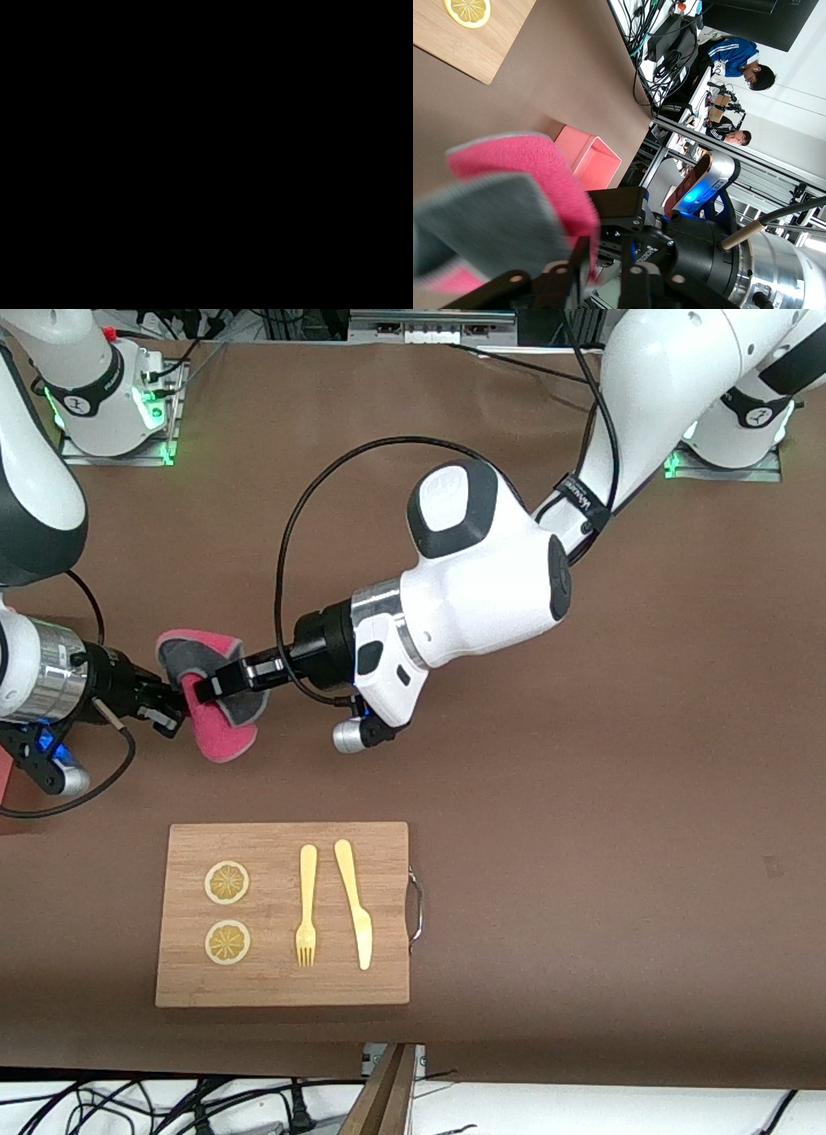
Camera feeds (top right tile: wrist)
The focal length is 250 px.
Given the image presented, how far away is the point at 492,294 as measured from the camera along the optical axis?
0.098 metres

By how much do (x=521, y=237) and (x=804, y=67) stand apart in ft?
12.333

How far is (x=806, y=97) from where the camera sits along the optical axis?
332.8 cm

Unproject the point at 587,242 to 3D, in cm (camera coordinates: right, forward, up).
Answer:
(-2.1, 15.3, -5.2)

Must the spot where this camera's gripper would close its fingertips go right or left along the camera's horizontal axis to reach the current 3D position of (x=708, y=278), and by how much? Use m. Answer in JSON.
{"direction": "right", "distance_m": 0.078}

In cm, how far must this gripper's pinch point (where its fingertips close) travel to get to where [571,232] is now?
3.0

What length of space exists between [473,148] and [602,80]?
0.604 metres

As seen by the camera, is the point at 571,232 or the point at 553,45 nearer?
the point at 571,232

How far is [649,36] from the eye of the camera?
0.838 metres

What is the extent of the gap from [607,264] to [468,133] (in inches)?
14.12

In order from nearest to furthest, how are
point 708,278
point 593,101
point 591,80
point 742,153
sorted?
1. point 708,278
2. point 591,80
3. point 593,101
4. point 742,153

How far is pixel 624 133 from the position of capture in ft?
3.378

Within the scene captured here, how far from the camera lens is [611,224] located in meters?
0.195

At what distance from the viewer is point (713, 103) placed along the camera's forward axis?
2396mm

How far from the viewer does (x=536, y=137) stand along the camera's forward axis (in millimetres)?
167

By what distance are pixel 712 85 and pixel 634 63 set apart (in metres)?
1.449

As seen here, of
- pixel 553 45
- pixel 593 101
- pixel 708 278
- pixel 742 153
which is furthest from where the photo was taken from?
pixel 742 153

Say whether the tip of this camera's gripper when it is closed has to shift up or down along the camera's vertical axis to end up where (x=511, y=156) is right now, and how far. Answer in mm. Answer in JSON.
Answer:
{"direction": "up", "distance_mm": 63}

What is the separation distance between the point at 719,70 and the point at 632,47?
6.693ft

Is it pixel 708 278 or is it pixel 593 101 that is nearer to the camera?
pixel 708 278

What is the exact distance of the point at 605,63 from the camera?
0.706 metres

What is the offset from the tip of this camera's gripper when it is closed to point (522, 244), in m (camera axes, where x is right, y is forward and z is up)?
(-0.057, 0.005, 0.003)

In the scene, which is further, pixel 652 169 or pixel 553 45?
pixel 652 169

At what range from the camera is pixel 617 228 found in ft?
0.657

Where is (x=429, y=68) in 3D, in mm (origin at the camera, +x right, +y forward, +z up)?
(-266, 345, 124)

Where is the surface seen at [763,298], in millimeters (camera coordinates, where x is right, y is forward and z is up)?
(108, 189, -108)

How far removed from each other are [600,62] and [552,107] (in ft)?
0.657
